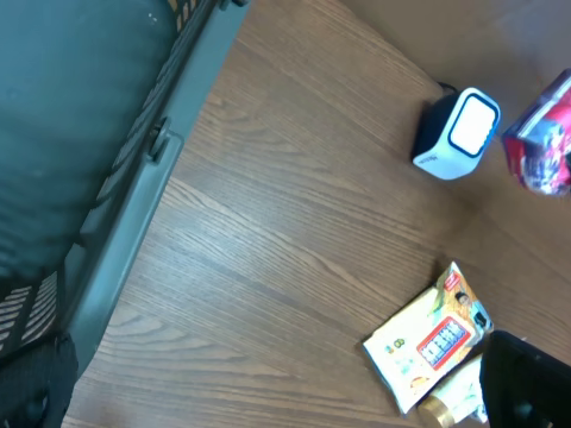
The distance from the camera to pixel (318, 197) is 21.9 inches.
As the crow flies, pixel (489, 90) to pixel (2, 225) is 28.2 inches.
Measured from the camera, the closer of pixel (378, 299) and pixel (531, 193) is pixel (378, 299).
